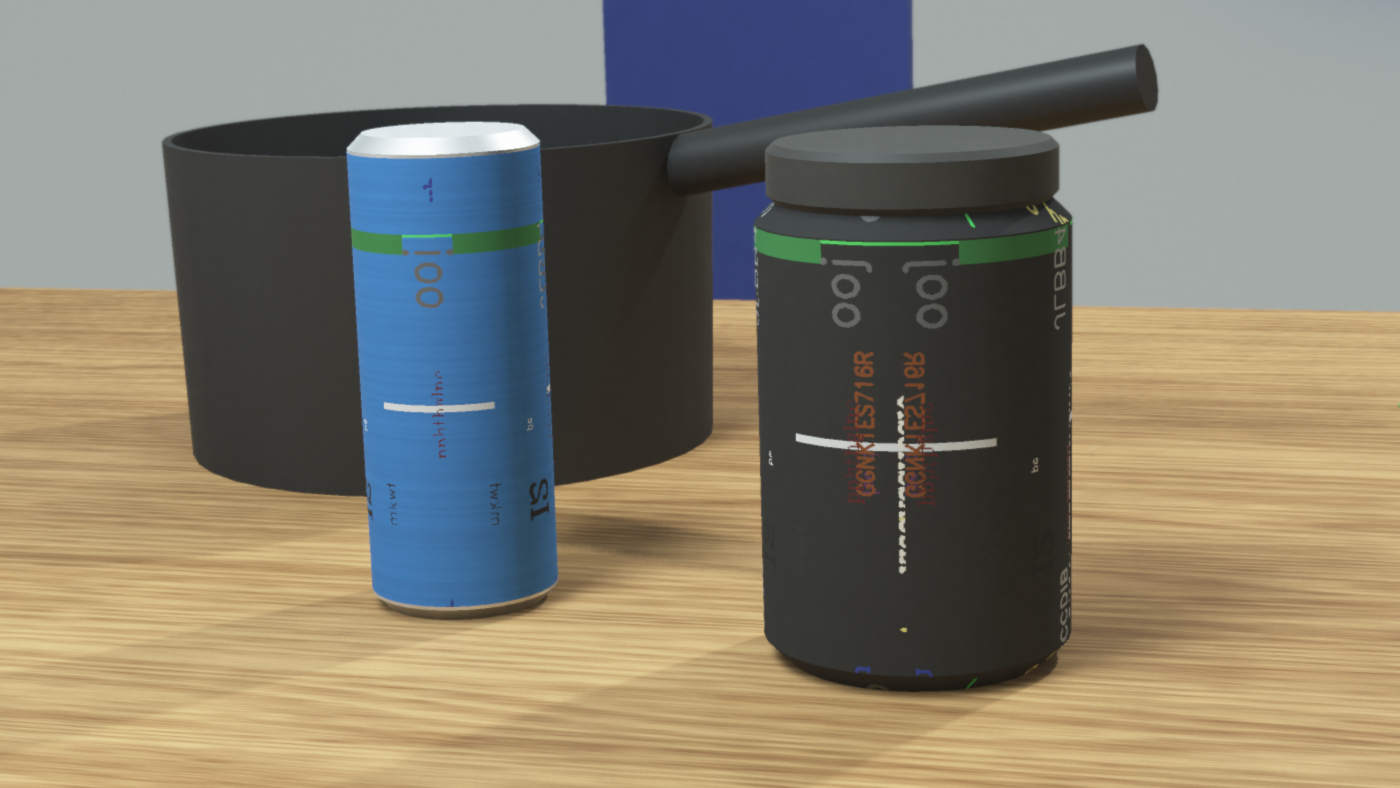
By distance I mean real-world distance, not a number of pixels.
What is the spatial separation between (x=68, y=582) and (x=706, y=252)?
0.874 feet

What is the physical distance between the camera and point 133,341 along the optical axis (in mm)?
1119

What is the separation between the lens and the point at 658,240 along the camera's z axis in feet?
2.72

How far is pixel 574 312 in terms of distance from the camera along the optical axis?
2.649ft

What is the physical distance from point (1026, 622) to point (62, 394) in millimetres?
536

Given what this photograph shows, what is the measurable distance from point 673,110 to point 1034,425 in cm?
36.9

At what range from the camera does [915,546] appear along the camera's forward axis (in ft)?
1.91

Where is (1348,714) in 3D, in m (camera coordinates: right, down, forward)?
(0.154, 0.076, 0.570)

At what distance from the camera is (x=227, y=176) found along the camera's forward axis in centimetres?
80.6

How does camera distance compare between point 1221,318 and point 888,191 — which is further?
point 1221,318

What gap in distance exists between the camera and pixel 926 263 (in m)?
0.57

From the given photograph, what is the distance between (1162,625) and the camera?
2.109ft

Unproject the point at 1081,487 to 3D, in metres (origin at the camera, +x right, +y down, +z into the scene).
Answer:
(0.126, 0.031, 0.794)

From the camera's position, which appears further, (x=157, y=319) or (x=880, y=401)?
(x=157, y=319)

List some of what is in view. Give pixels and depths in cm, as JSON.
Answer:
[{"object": "jar", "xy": [915, 404], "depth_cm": 57.4}, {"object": "pot", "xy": [598, 252], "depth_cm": 80.9}]

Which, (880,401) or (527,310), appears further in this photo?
(527,310)

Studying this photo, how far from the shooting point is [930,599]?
58.4cm

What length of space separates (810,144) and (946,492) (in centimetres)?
9.3
